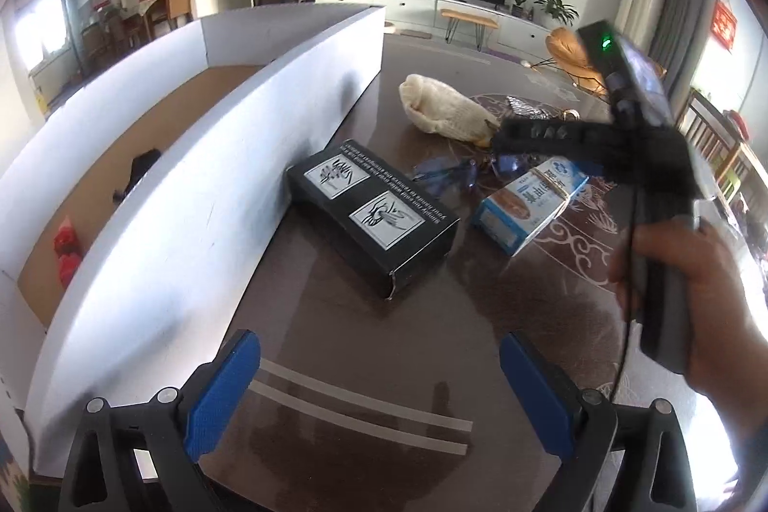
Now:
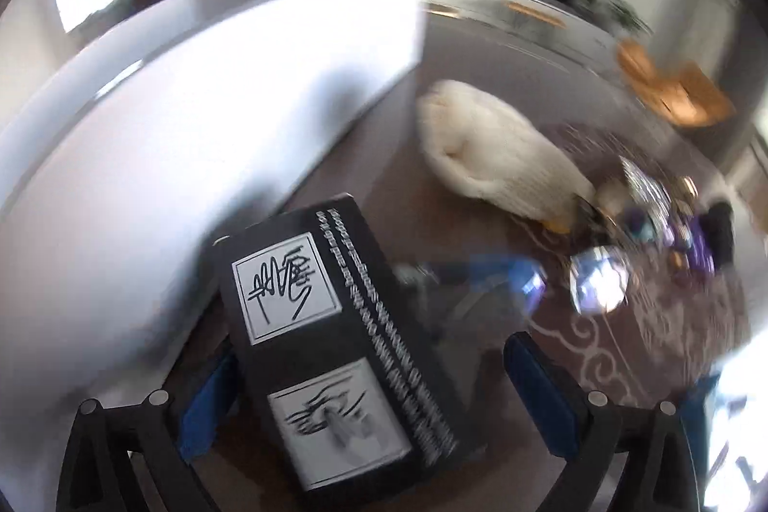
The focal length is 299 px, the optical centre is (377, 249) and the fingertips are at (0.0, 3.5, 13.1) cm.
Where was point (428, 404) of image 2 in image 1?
[424, 202]
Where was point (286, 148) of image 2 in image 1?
[325, 117]
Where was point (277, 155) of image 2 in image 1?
[321, 120]
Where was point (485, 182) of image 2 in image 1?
[436, 121]
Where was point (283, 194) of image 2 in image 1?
[321, 146]
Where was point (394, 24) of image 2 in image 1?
[369, 46]
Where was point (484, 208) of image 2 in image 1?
[439, 140]
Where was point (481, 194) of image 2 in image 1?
[436, 128]
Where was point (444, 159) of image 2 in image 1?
[413, 111]
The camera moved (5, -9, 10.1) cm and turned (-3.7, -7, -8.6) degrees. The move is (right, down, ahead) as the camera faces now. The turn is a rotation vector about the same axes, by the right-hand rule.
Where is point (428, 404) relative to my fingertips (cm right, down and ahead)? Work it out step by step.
Same point in image 1: (424, 202)
Lens distortion: too large to triangulate
Depth by eye: about 8.1 cm
Right of the camera: about 1.5 cm
Down from the camera: about 4.7 cm
Offset = (right, down, depth) - fingertips = (1.5, 4.7, 8.1) - (0.0, 3.5, 13.1) = (1.5, 1.2, -5.0) cm
Would the fingertips close on that exact spot? no
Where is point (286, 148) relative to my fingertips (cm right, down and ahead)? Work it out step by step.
Same point in image 1: (325, 117)
Lens distortion: small
Without the rotation = (325, 117) rotated by (3.7, 7, 8.6) degrees = (383, 91)
Shift in x = 383 - 286 = 97 px
Pixels from centre = 383 - 377 = 6 px
Depth = (focal length * move right - pixels from centre * move ahead) / shift = (299 * 5 - 6 * 10.1) / 97 = (1495 - 60.6) / 97 = 1434.4 / 97 = 14.8 cm
Right of the camera: about -4.9 cm
Down from the camera: about -5.4 cm
Offset = (right, down, depth) - fingertips = (-4.9, -5.4, 14.8) - (0.0, 3.5, 13.1) = (-4.9, -8.9, 1.7) cm
Would the fingertips close on that exact spot? no
